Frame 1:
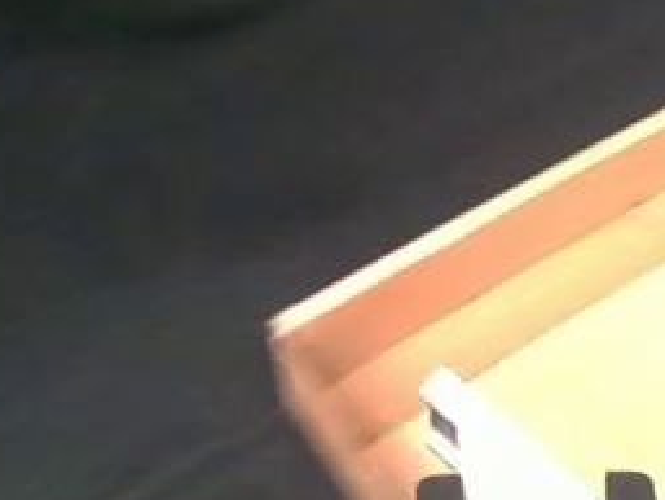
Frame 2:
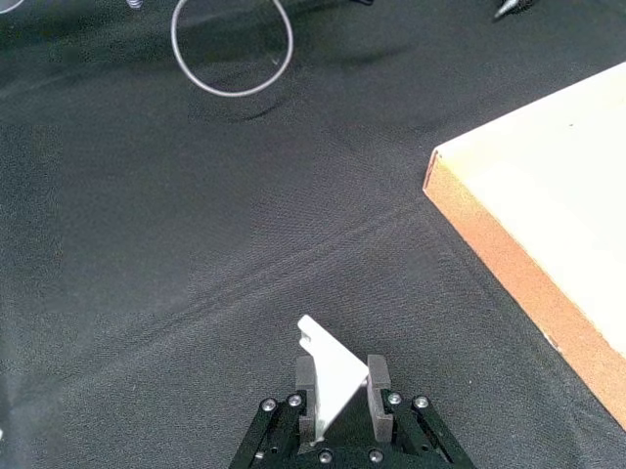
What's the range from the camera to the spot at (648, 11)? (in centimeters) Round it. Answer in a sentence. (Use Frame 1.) The camera's distance to the spot at (648, 11) comes out to 37 centimeters.
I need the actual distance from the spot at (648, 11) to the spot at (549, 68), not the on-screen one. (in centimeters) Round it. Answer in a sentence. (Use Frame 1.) The actual distance between the spot at (648, 11) and the spot at (549, 68) is close to 5 centimeters.
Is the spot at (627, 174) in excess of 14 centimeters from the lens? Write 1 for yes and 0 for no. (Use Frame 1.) 1
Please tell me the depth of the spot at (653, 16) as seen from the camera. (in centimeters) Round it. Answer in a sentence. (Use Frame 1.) The camera sees the spot at (653, 16) at a depth of 37 centimeters.
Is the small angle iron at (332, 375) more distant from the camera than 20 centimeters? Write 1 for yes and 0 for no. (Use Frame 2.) 0
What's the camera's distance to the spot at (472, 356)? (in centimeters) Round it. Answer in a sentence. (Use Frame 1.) The estimated depth of the spot at (472, 356) from the camera is 30 centimeters.
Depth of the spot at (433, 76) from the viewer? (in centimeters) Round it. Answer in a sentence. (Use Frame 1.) Seen from the camera, the spot at (433, 76) lies at a depth of 35 centimeters.
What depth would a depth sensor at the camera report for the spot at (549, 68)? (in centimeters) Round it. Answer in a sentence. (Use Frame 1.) From the lens, the spot at (549, 68) is about 36 centimeters away.
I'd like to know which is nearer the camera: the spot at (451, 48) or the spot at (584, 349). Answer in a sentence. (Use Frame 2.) Of the two, the spot at (451, 48) and the spot at (584, 349), the one nearest the camera is the spot at (584, 349).
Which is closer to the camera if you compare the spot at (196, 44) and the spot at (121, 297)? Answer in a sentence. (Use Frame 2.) In the comparison between the spot at (196, 44) and the spot at (121, 297), the closer to the camera is the spot at (121, 297).
